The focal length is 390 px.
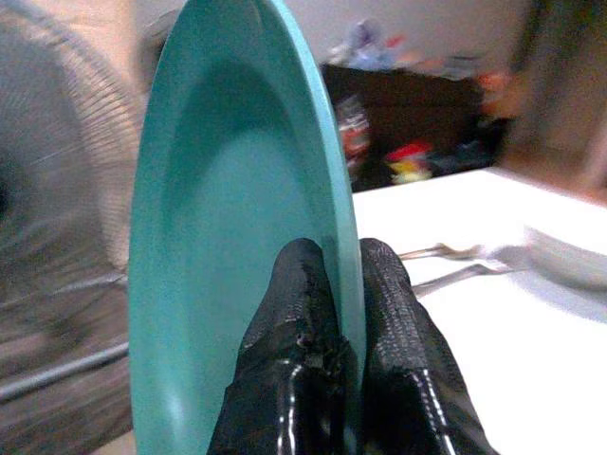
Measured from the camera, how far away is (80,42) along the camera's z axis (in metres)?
0.497

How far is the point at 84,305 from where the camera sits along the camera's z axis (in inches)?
22.98

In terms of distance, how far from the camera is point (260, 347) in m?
0.062

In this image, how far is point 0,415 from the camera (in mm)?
497

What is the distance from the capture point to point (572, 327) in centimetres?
34.7

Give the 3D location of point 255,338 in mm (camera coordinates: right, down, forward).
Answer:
(-8, 19, 64)

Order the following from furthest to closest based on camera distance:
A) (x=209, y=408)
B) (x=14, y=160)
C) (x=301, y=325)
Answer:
(x=14, y=160) → (x=209, y=408) → (x=301, y=325)

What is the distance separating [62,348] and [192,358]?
51.7 cm

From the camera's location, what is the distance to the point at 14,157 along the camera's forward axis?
1.502 ft

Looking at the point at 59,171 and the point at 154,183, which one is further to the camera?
the point at 59,171

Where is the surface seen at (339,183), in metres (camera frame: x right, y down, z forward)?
(0.006, -0.007, 0.070)

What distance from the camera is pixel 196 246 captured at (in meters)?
0.187

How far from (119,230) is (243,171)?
49.9 centimetres

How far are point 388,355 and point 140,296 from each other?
18.3 centimetres

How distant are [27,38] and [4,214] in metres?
0.213

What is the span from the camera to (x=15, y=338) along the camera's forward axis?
21.03 inches

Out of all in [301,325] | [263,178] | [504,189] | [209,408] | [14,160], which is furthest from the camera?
[504,189]

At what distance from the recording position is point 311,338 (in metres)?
0.061

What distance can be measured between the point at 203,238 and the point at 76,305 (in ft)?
1.663

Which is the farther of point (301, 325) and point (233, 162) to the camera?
point (233, 162)

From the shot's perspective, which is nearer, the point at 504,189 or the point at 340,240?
the point at 340,240

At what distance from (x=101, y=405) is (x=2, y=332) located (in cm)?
17.0

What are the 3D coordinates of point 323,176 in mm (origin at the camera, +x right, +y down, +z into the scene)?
(4, -9, 74)
